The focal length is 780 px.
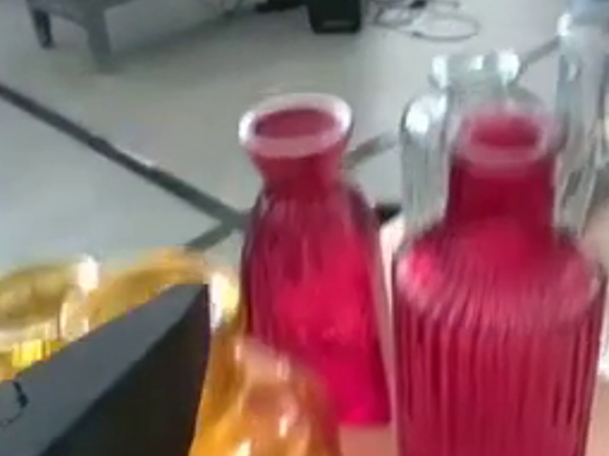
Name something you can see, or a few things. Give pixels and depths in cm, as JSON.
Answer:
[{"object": "red vases", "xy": [495, 335], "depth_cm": 18.8}]

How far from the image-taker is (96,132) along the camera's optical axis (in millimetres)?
2876

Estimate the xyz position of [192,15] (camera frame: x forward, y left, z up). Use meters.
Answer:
(3.884, 0.558, 1.068)

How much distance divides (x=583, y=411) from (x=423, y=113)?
13.5 centimetres

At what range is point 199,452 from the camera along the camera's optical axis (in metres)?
0.147

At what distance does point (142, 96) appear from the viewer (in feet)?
10.243

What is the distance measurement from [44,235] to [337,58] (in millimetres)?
1499

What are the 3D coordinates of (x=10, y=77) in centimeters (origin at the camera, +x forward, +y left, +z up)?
(341.4, 126.7, 65.5)

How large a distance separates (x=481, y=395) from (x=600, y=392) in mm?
106

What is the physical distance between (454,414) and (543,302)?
0.130 feet

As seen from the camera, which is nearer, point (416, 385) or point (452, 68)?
point (416, 385)

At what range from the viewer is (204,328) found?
107 mm

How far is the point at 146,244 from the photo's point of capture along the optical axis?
7.315 ft

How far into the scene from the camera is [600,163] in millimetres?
253

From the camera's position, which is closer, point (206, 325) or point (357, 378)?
point (206, 325)

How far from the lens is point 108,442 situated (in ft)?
0.249

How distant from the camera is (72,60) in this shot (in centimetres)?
352.1

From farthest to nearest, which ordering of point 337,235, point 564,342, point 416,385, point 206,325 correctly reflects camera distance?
point 337,235, point 416,385, point 564,342, point 206,325
